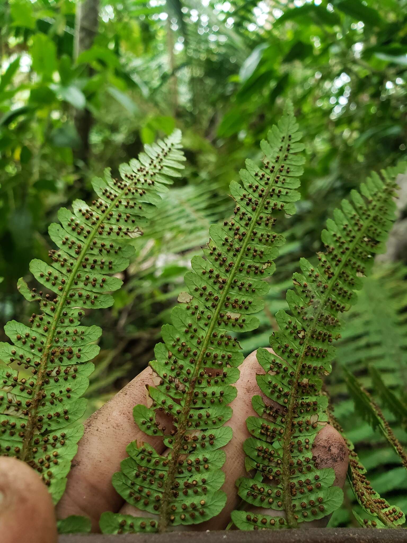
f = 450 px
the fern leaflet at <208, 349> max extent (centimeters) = 14.0
